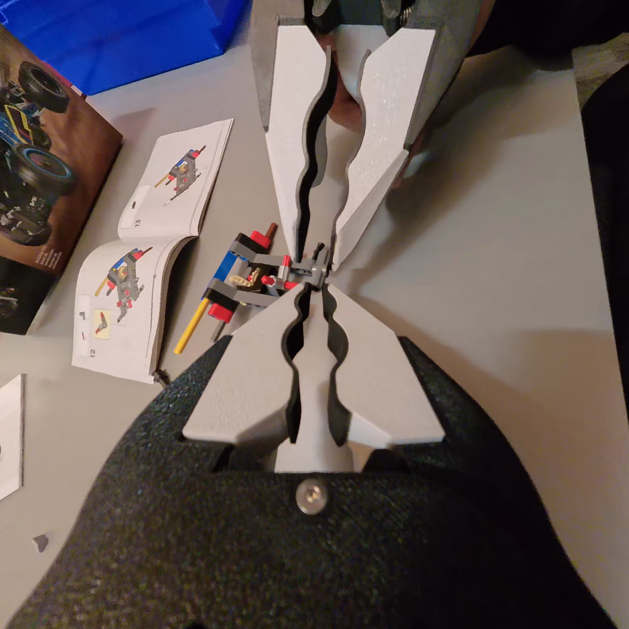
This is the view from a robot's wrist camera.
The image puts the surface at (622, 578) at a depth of 103 mm.
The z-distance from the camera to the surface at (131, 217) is 268 mm.
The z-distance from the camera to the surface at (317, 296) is 182 mm.
